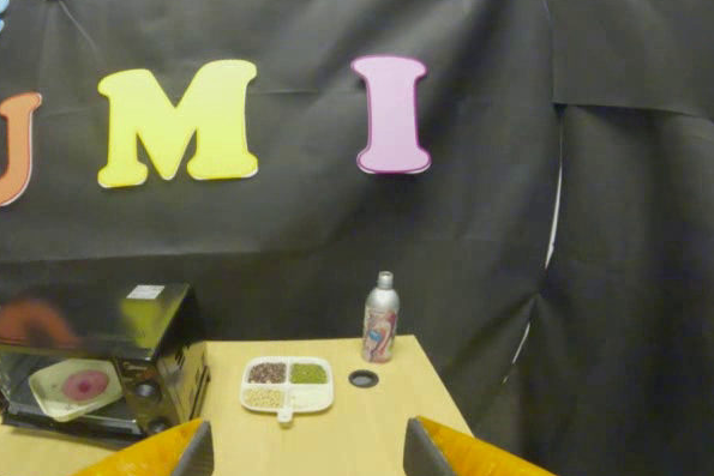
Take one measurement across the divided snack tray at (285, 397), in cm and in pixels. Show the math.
Real size ~ 15.7 cm
Opposite edges: (240, 390), (333, 390)
Apparent size = 333 - 240 = 93 px
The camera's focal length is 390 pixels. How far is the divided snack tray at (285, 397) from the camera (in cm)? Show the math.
Depth = focal length * real size / apparent size = 390 * 15.7 / 93 = 65.8 cm
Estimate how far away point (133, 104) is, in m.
0.712
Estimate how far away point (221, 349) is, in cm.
77.9
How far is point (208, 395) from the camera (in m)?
0.632
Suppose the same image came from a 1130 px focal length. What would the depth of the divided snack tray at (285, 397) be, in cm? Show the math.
Depth = focal length * real size / apparent size = 1130 * 15.7 / 93 = 190.8 cm
